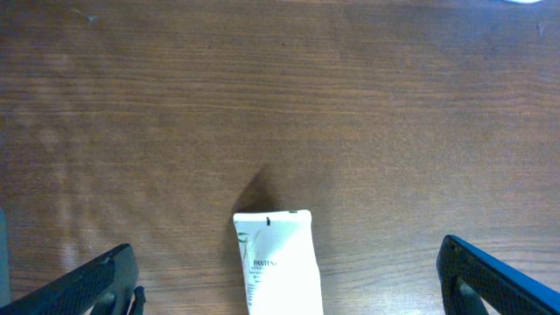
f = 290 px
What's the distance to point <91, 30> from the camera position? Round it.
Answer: 10 inches
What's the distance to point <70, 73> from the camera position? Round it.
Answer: 10 inches
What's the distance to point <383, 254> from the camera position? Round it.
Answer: 11 inches
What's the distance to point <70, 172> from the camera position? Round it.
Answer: 10 inches
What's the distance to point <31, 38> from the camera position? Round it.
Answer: 10 inches
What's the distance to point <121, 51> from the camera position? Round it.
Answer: 10 inches
